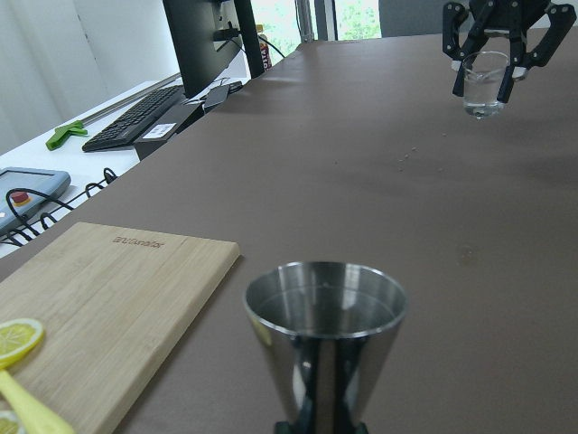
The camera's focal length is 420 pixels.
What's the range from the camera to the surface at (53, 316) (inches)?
15.7 in
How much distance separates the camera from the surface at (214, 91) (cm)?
119.9 cm
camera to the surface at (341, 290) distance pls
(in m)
0.143 m
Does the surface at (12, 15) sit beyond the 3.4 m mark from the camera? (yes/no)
No
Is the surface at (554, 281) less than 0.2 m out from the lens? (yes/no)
No
